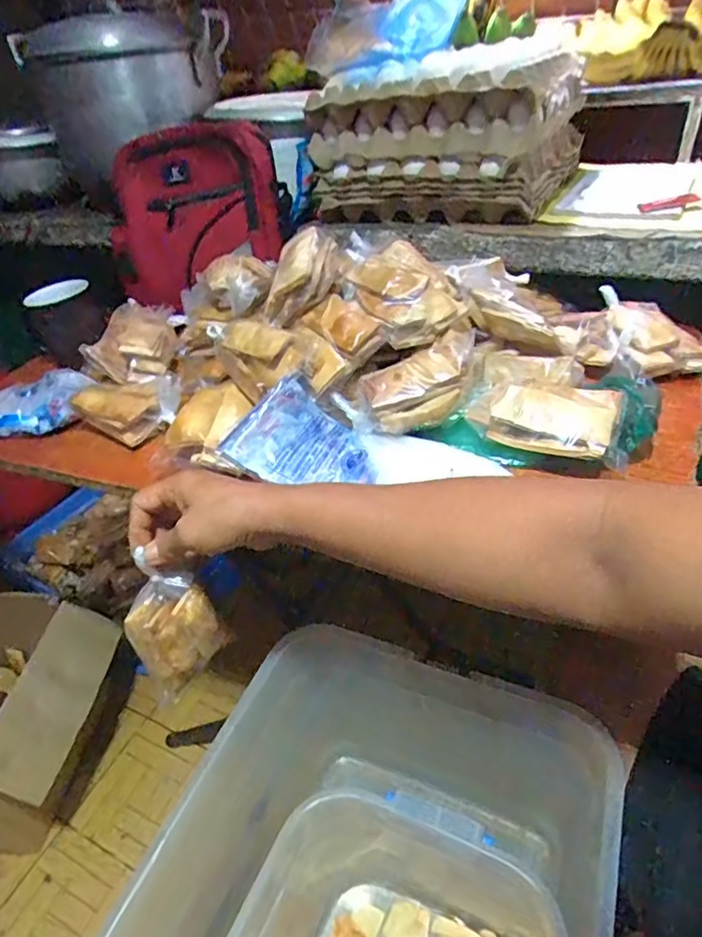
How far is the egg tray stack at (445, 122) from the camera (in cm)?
73.8
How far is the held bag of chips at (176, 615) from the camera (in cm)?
49.0
